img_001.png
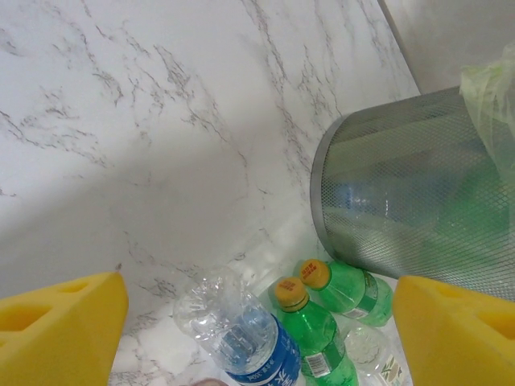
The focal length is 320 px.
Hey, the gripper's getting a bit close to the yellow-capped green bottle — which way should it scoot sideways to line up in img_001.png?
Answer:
Right
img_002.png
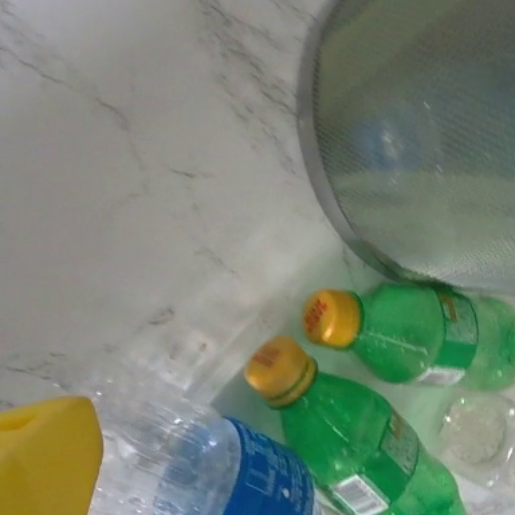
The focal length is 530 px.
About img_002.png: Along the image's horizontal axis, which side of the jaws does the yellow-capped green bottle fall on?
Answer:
Right
